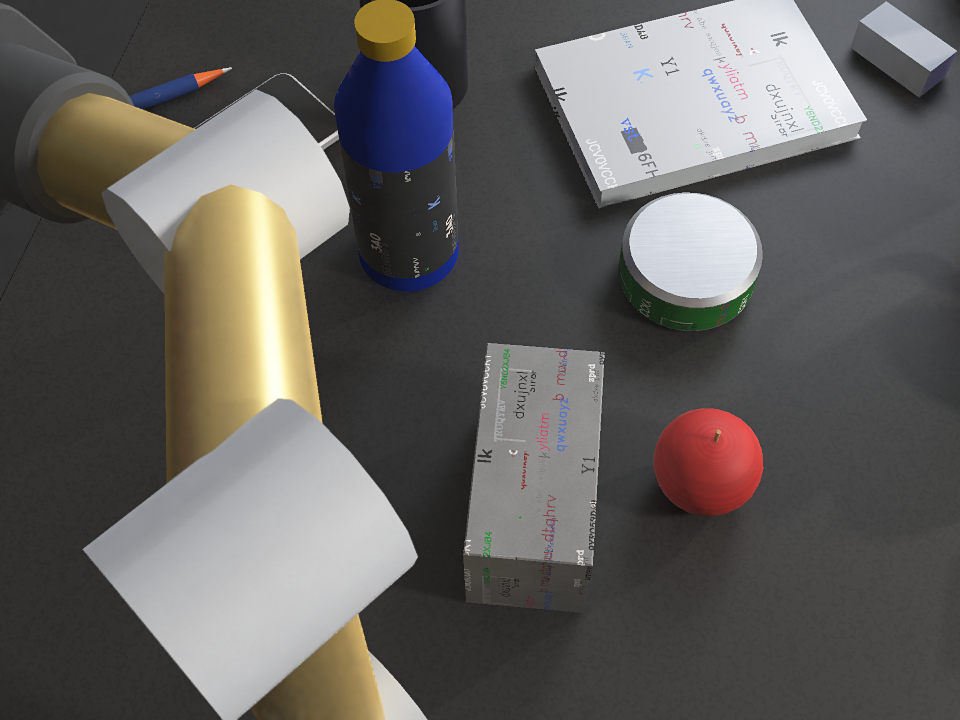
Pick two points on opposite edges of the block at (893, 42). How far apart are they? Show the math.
Real size ≈ 6.8 cm
Opposite edges: (861, 20), (943, 77)
Size in pixels = √((943 − 861)² + (77 − 20)²) = 100 px
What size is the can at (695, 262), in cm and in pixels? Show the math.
Real size ≈ 8.3 cm
Opposite edges: (621, 249), (758, 274)
Size in pixels = √((758 − 621)² + (274 − 249)²) = 139 px
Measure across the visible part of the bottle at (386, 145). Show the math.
Real size ≈ 6.1 cm
Opposite edges: (341, 148), (453, 142)
Size in pixels = √((453 − 341)² + (148 − 142)²) = 112 px
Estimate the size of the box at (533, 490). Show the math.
Real size ≈ 14.0 cm
Opposite edges: (523, 607), (547, 348)
Size in pixels = √((547 − 523)² + (607 − 348)²) = 260 px
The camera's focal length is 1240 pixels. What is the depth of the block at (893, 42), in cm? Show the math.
Depth = focal length × real size ÷ size in pixels = 1240 × 6.8 ÷ 100 = 84.3 cm
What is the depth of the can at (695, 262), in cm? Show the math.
Depth = focal length × real size ÷ size in pixels = 1240 × 8.3 ÷ 139 = 74.0 cm
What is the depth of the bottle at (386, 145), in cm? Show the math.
Depth = focal length × real size ÷ size in pixels = 1240 × 6.1 ÷ 112 = 67.5 cm
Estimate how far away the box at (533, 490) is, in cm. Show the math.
Depth = focal length × real size ÷ size in pixels = 1240 × 14.0 ÷ 260 = 66.8 cm
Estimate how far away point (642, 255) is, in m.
0.75
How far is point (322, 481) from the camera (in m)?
0.29
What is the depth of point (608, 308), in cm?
76.9
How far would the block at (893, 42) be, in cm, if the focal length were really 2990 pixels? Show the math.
Depth = focal length × real size ÷ size in pixels = 2990 × 6.8 ÷ 100 = 203.3 cm
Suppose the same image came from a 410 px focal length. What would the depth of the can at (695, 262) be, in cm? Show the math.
Depth = focal length × real size ÷ size in pixels = 410 × 8.3 ÷ 139 = 24.5 cm
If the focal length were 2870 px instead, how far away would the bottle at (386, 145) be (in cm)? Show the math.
Depth = focal length × real size ÷ size in pixels = 2870 × 6.1 ÷ 112 = 156.3 cm
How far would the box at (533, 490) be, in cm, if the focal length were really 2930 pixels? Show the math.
Depth = focal length × real size ÷ size in pixels = 2930 × 14.0 ÷ 260 = 157.8 cm
